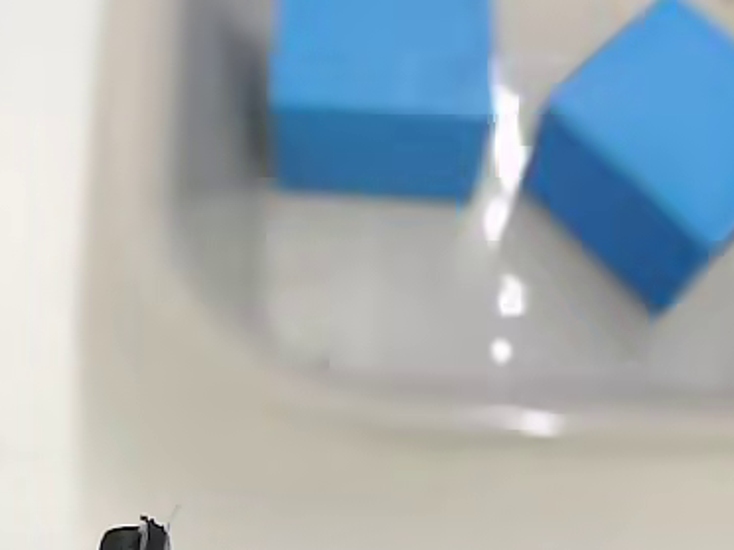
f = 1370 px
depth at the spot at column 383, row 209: 13.2 inches.
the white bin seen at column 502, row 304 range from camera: 13.0 inches.
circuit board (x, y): Not in view.
